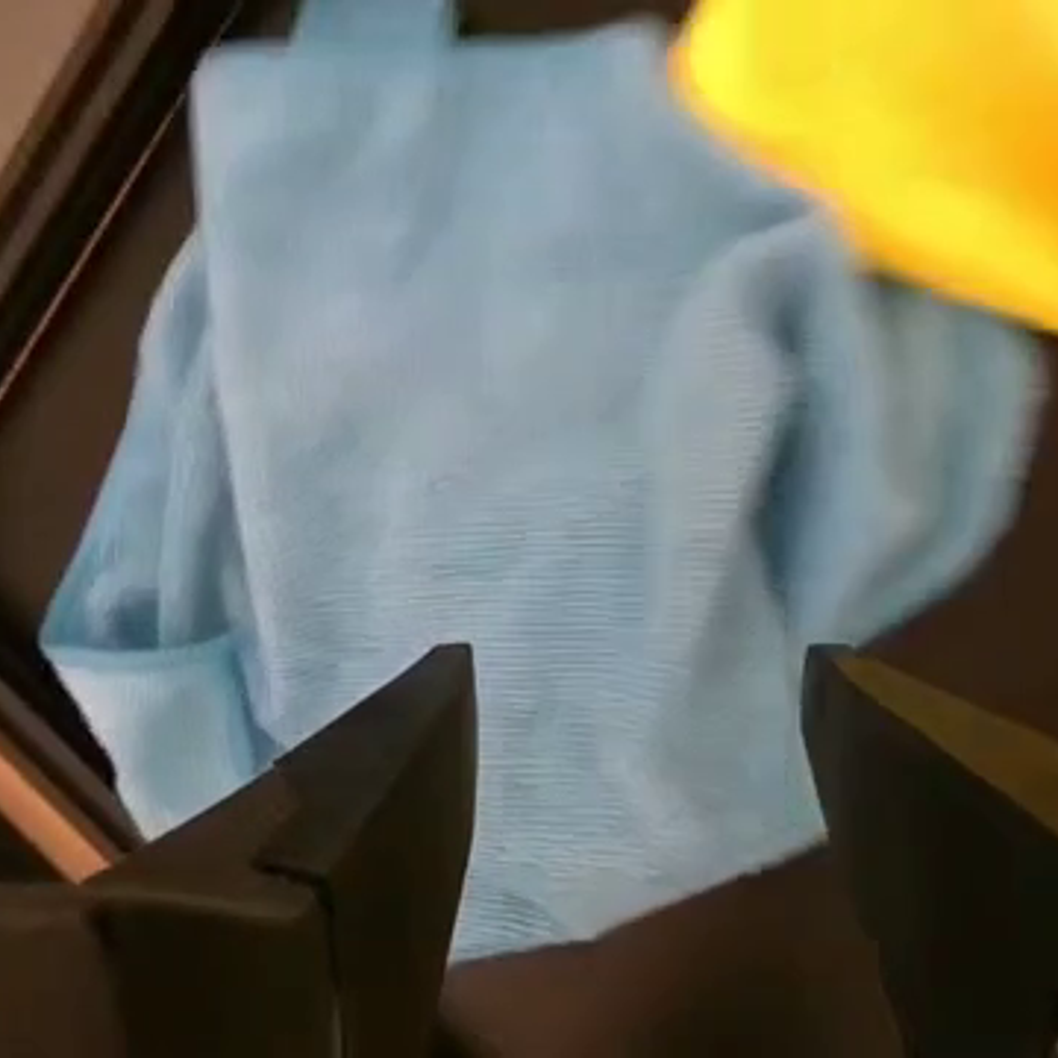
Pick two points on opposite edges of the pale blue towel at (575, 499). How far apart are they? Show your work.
Physical size ≈ 22.1 cm
Endpoints: (135, 376), (936, 600)
Size in the image = √((936 − 135)² + (600 − 376)²) = 832 px
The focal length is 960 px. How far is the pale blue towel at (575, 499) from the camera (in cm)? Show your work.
Depth = focal length × physical size ÷ size in the image = 960 × 22.1 ÷ 832 = 25.5 cm
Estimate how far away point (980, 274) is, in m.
0.201
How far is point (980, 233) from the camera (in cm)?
19.5
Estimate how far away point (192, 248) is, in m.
0.251
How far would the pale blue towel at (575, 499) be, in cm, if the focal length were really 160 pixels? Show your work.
Depth = focal length × physical size ÷ size in the image = 160 × 22.1 ÷ 832 = 4.2 cm
